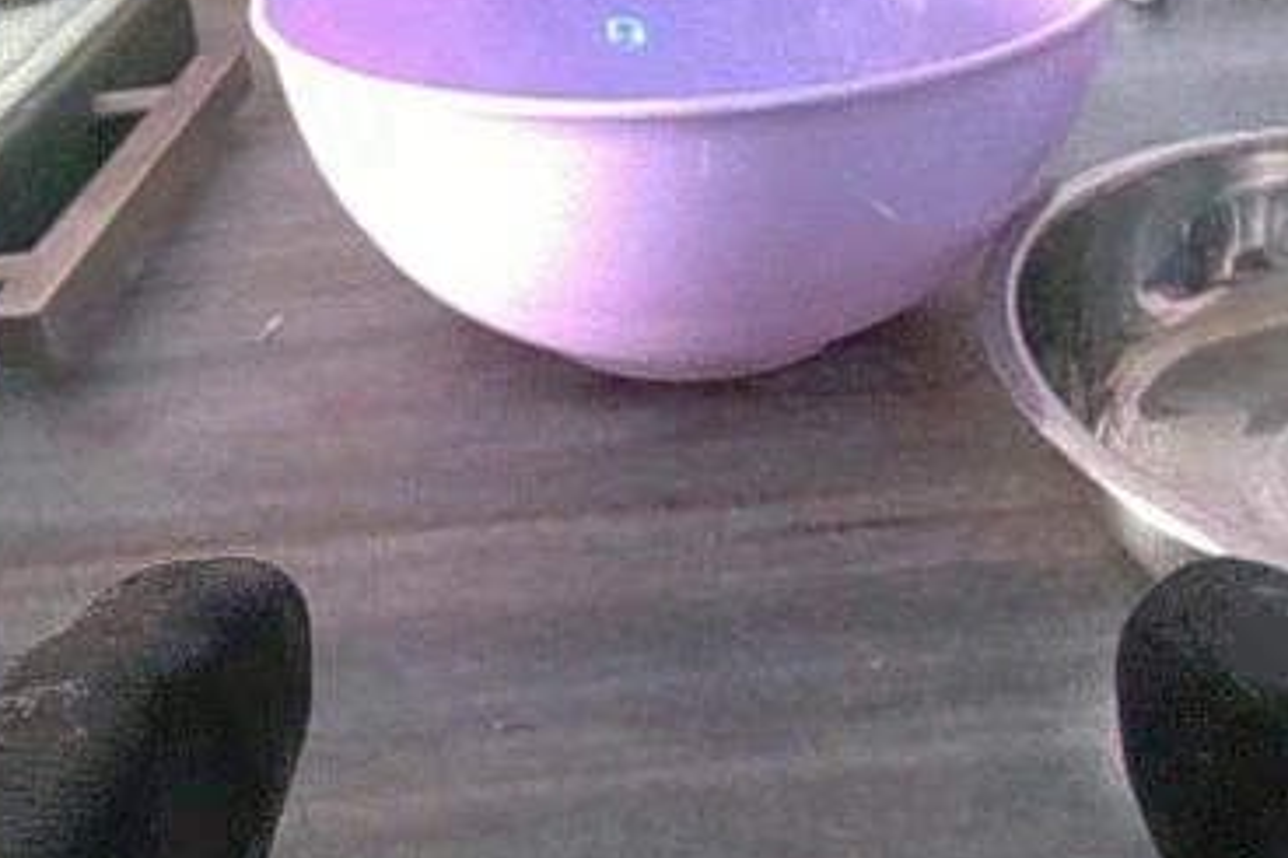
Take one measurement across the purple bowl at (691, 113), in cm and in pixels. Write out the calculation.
Real size ≈ 11.3 cm
Opposite edges: (295, 113), (1076, 113)
Size in pixels = 1076 − 295 = 781 px
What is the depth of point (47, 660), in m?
0.078
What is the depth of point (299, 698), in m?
0.102
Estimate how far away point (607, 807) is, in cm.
16.7
